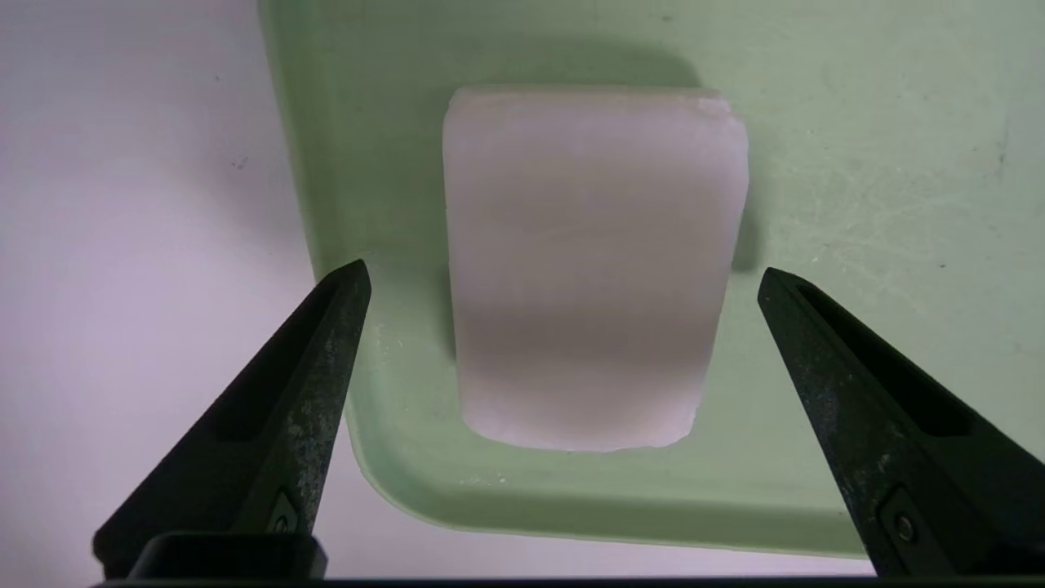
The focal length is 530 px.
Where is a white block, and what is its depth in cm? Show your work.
Location: (588, 261)
Edge pixels: (449, 269), (731, 269)
Size in pixels = 731 - 449 = 282 px
True size ≈ 5.9 cm
Depth = focal length × true size / size in pixels = 530 × 5.9 / 282 = 11.1 cm
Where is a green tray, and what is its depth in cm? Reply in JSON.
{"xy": [899, 163], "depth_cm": 12.0}
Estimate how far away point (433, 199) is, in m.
0.13
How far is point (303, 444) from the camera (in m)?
0.09
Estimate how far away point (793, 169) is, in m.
0.12
